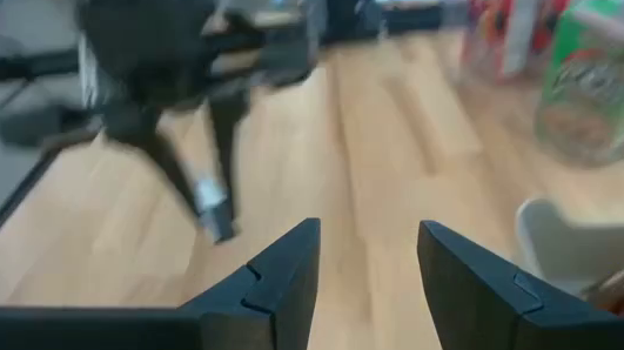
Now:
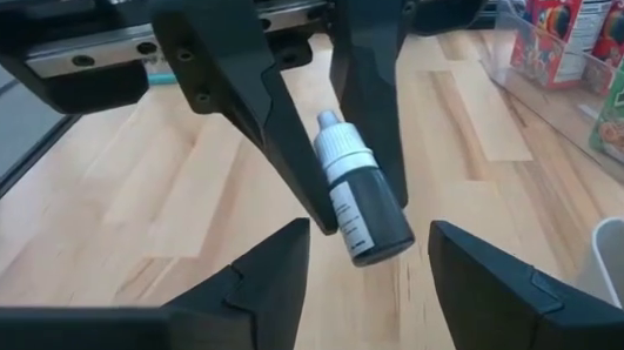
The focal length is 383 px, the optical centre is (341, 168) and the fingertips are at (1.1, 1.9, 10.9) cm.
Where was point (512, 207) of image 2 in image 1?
[467, 196]
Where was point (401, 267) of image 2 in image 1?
[370, 259]
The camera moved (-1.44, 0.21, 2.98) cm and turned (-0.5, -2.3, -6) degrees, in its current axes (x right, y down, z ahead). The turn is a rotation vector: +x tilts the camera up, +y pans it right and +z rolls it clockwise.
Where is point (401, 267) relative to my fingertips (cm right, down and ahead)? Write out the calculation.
Match in image 1: (370, 259)
Lens distortion: small
With the camera's turn undone = (370, 259) rotated by (0.5, 2.3, 6) degrees = (376, 259)
Disparity in x = 376 - 401 = -25 px
Pixels from centre = 376 - 341 = 35 px
Depth = (focal length * move right - pixels from centre * move ahead) / disparity = (383 * (-1.44) - 35 * 2.98) / (-25) = (-551.52 - 104.3) / (-25) = -655.82 / (-25) = 26.2 cm
Right of the camera = (x - centre x) * depth / focal length = (401 - 341) * 26.2 / 383 = 4.1 cm
Down from the camera = (y - centre y) * depth / focal length = (267 - 168) * 26.2 / 383 = 6.8 cm
From the fingertips = (right, down, depth) - fingertips = (4.1, 6.8, 26.2) - (1.1, 1.9, 10.9) = (3.0, 4.9, 15.3) cm
Would the fingertips close on that exact spot? no
